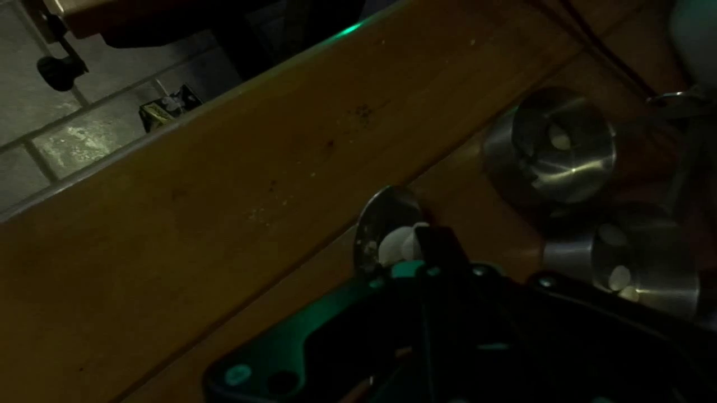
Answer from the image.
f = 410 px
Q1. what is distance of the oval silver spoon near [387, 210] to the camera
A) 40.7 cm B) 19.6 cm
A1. B

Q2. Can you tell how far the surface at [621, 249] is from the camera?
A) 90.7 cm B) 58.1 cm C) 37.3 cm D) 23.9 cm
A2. D

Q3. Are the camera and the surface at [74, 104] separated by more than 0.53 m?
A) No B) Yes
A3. B

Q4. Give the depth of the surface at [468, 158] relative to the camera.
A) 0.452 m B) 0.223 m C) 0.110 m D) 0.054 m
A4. B

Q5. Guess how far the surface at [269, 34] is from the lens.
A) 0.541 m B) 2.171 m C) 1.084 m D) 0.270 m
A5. C

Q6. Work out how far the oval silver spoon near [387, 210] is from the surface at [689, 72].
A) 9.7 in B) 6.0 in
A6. A

